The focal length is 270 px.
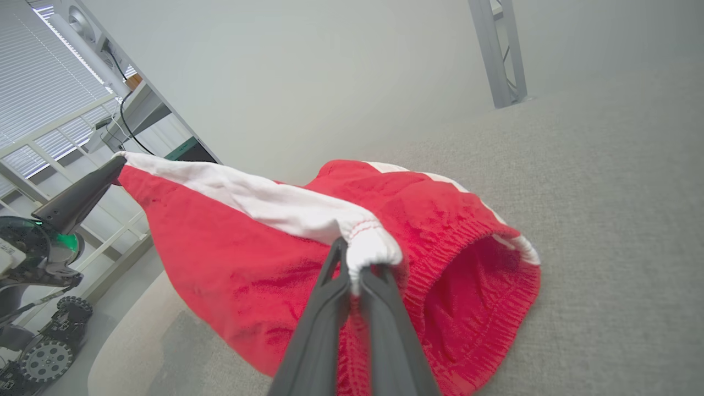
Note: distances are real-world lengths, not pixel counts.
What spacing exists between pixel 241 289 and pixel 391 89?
639 millimetres

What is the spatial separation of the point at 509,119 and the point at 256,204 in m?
0.298

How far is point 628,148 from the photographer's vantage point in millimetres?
187

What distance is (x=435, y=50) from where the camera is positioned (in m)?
0.566

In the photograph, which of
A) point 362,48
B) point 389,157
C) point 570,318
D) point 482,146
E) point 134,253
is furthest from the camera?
point 134,253

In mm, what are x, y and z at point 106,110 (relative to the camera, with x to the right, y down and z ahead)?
(-2021, -904, 2161)

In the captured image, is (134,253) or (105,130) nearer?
(105,130)

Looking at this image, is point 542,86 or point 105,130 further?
point 105,130

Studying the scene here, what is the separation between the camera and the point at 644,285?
0.413 ft

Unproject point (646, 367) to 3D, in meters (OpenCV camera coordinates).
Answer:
(0.125, 0.062, 0.107)

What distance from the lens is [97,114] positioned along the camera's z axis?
2.136 metres

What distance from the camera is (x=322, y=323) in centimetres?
6.7

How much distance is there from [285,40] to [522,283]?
0.758 metres

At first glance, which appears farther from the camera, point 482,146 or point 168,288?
point 168,288

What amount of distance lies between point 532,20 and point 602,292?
0.571 m

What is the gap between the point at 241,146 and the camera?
97.6cm

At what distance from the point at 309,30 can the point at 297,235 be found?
67.6 cm

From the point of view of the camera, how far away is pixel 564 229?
167mm

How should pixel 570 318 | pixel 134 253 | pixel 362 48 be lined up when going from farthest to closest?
1. pixel 134 253
2. pixel 362 48
3. pixel 570 318

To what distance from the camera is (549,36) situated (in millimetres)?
485

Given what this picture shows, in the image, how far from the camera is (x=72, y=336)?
156.0cm

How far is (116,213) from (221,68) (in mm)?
2140

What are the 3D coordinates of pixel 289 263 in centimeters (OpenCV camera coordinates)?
(-3.1, 2.2, 13.6)
